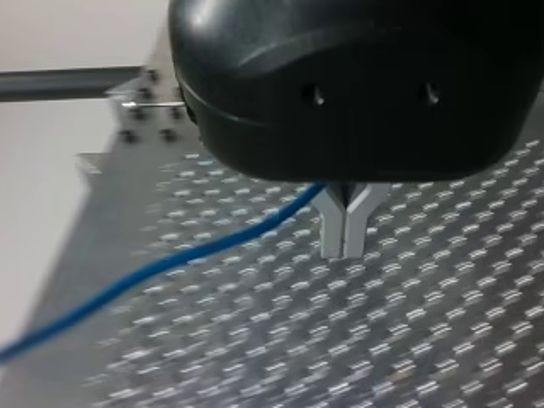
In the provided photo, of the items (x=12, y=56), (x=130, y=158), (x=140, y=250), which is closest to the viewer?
(x=140, y=250)

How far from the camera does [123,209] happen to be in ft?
1.106

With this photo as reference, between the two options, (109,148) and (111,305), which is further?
(109,148)

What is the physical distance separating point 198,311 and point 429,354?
0.119 m

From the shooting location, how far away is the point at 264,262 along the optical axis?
294mm

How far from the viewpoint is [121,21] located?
1607mm

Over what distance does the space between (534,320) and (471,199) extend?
0.298 ft

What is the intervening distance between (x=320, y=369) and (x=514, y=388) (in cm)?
8.8

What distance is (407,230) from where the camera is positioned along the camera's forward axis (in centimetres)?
30.4

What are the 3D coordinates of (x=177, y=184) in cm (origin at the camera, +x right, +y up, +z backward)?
(-6.3, 1.3, -35.2)

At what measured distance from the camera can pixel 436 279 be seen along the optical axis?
0.274m

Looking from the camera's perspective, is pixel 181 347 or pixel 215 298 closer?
pixel 181 347

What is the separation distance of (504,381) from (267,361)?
0.110 meters

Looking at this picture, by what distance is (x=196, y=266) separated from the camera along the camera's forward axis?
0.296m

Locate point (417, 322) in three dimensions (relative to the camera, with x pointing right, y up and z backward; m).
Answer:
(0.073, -0.060, -0.255)

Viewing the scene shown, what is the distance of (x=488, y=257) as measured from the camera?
0.926ft

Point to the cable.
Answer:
(160, 266)

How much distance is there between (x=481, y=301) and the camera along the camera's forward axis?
0.261 meters
